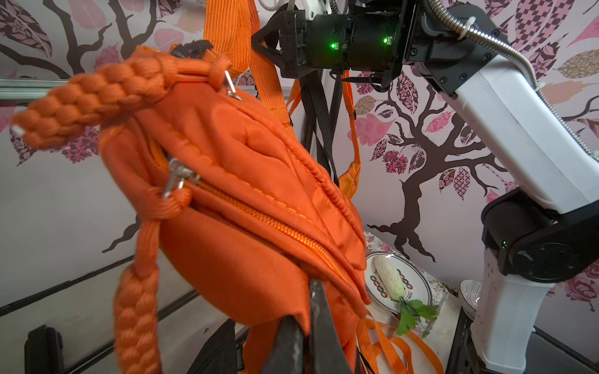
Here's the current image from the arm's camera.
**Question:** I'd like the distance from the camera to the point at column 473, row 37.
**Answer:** 19.0cm

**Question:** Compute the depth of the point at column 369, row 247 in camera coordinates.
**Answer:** 74.7cm

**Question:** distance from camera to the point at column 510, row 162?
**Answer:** 22.9cm

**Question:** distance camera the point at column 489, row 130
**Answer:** 22.3cm

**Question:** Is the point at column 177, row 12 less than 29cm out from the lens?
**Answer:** no

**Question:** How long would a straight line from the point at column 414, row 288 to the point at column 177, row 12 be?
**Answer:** 91.4cm

